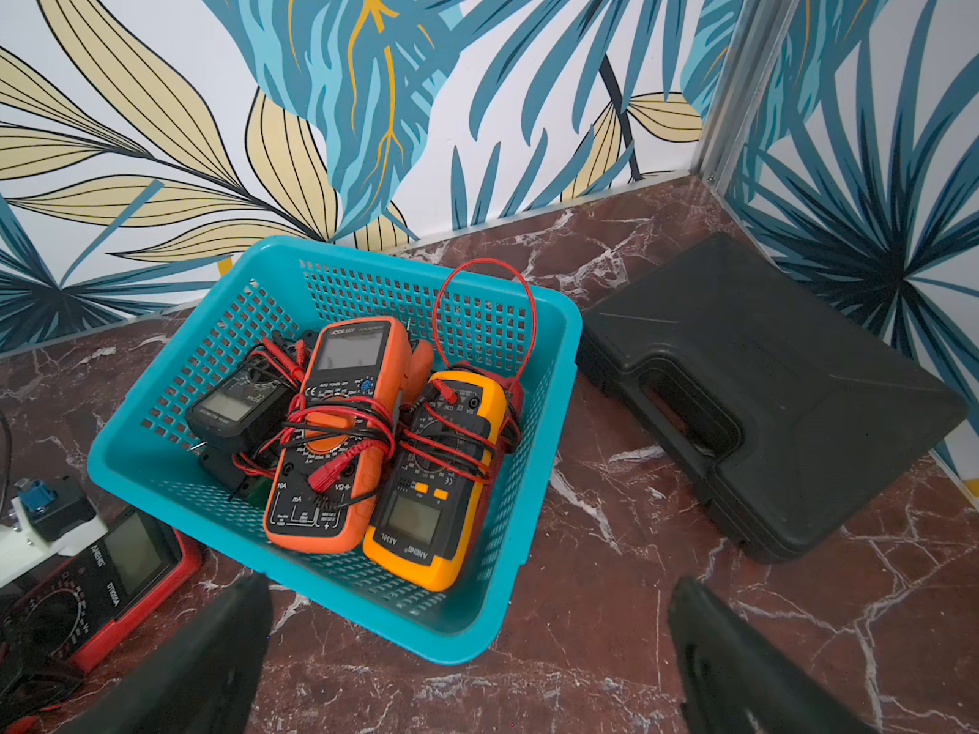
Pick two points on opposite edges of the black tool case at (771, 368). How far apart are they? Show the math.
True span ≈ 18.5 cm
Edge pixels: (671, 456), (836, 312)
Span in the image = sqrt((836 - 671)^2 + (456 - 312)^2) = 219 px
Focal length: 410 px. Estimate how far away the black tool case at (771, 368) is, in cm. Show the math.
Depth = focal length * true span / span in the image = 410 * 18.5 / 219 = 34.6 cm
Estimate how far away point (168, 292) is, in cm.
57.5
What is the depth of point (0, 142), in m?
0.408
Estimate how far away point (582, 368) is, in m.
0.421
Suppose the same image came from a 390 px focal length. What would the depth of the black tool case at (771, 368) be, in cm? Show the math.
Depth = focal length * true span / span in the image = 390 * 18.5 / 219 = 32.9 cm
